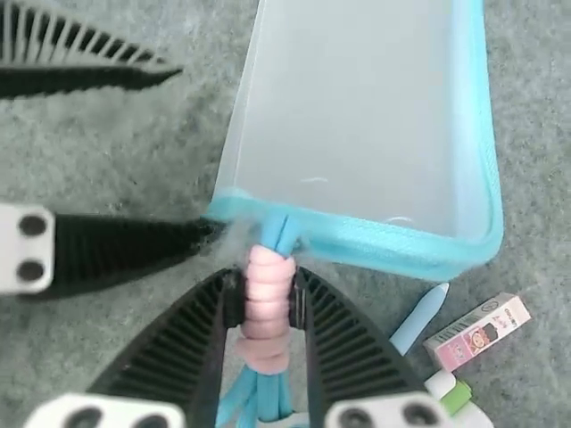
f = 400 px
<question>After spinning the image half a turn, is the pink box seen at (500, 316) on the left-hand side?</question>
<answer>Yes.</answer>
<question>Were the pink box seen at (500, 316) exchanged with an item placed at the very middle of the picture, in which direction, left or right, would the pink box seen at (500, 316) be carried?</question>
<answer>Left.</answer>
